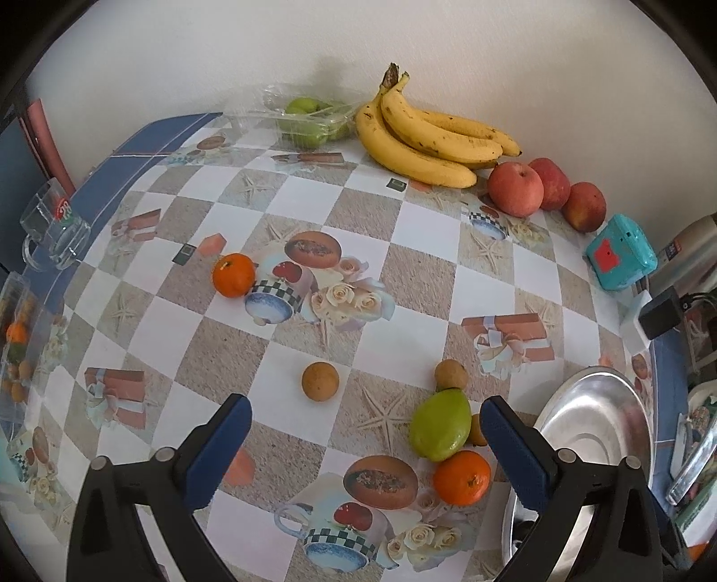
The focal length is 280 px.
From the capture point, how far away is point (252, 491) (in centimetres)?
15.4

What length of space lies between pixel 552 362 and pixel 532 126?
34.9 centimetres

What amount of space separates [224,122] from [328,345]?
0.448 meters

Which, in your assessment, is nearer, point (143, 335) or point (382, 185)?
point (143, 335)

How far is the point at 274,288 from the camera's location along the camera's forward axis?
8.82 inches

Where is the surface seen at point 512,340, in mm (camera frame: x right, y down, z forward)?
(135, 23, 223)

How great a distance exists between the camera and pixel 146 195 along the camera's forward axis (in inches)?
10.15

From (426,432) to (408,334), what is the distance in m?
0.083

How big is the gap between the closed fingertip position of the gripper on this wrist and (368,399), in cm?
6.8

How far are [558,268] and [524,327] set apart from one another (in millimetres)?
114

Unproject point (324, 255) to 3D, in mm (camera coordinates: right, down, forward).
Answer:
(-35, -53, 242)

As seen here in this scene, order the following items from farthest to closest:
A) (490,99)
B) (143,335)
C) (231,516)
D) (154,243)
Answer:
(490,99)
(154,243)
(143,335)
(231,516)

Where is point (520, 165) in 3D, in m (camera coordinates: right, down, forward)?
(0.192, -0.184, 0.262)

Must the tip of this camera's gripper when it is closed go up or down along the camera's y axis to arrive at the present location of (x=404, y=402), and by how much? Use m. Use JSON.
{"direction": "down", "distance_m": 0.030}

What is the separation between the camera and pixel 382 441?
0.181 metres

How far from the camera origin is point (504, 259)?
261 millimetres

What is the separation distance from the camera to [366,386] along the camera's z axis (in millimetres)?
197

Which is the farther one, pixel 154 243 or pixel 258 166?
pixel 258 166

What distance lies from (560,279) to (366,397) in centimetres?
26.1

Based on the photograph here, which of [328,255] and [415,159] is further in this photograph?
[415,159]

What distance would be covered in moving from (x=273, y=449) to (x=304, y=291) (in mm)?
128

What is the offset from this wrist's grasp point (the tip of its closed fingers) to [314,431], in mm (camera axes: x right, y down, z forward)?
(-34, 47, 49)

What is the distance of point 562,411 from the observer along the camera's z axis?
0.192 meters

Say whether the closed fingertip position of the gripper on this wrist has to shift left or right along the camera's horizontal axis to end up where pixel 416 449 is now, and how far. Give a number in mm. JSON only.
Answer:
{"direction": "right", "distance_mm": 34}

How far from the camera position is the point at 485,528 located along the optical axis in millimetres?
152

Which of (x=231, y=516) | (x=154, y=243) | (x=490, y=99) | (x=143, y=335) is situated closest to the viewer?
(x=231, y=516)

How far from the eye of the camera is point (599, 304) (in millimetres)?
258
